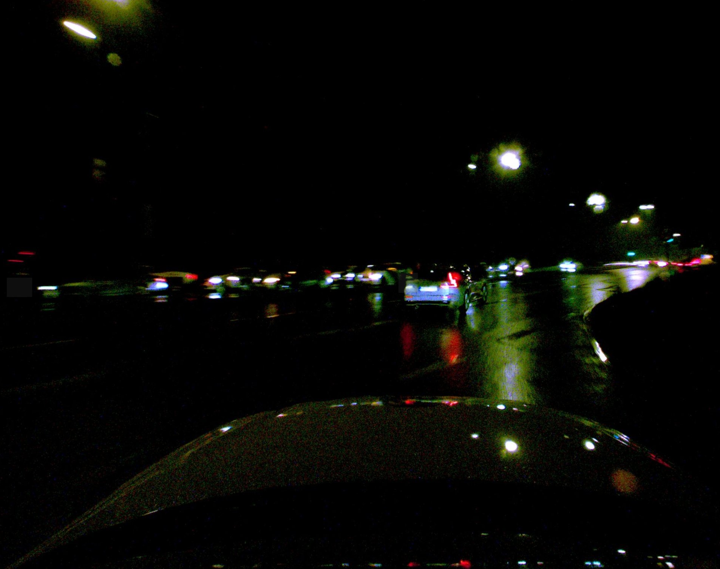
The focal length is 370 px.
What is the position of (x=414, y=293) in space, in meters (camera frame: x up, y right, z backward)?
(-0.25, 1.50, -10.04)

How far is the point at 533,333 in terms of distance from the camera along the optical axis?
23.9ft

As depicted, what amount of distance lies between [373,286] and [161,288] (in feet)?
37.6

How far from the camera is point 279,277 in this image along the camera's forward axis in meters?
18.4

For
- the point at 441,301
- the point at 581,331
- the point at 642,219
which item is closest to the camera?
the point at 581,331

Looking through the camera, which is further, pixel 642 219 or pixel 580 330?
pixel 642 219

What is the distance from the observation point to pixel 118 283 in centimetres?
1988

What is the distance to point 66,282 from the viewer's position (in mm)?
18671

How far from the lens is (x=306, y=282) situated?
19.2 m

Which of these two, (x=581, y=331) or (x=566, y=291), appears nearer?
(x=581, y=331)

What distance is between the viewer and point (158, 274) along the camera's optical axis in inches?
835

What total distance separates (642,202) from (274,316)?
55.4 feet

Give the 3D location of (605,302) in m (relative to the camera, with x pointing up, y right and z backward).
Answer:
(-0.55, 7.03, -9.87)

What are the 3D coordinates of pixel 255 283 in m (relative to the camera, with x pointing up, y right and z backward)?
(0.07, -5.09, -18.78)

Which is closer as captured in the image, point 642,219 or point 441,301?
point 441,301

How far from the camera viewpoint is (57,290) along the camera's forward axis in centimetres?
1843

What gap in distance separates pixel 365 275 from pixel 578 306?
13.6 metres

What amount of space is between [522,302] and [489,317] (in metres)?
3.70

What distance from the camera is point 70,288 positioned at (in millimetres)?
18702

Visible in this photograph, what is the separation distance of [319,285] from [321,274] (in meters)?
0.54

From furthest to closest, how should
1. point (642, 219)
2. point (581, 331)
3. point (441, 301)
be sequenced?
point (642, 219) > point (441, 301) > point (581, 331)

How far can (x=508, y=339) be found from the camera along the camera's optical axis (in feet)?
22.3

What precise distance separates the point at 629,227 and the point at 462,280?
1157cm
